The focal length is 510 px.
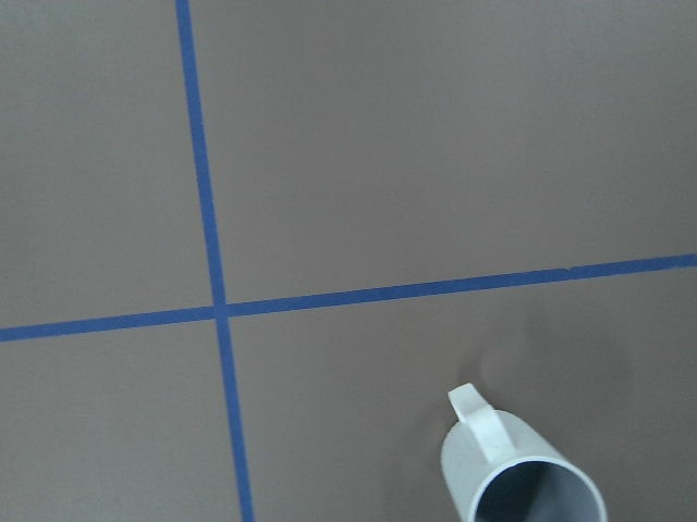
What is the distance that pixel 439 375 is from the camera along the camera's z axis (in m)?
0.387

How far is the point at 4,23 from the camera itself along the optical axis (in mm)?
370

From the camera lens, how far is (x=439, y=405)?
0.388 m

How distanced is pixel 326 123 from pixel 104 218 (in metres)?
0.180

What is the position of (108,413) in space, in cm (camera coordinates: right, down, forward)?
(-18.3, 11.4, 38.5)

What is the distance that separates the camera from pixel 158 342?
383mm

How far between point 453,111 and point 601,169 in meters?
0.120

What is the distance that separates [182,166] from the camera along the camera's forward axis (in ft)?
1.236

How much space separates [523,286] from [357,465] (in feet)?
0.613

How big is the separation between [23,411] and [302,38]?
0.352 meters

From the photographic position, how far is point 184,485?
1.276 feet

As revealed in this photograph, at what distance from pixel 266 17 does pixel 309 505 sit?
0.369 m

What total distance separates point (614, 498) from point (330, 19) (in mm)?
426

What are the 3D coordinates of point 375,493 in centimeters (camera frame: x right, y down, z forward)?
(2.0, 17.7, 39.1)

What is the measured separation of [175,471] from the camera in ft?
1.274

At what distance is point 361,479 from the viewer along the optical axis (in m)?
0.390

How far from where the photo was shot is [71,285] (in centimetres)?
38.0

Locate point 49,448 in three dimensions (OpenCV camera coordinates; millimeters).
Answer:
(-229, 142, 386)
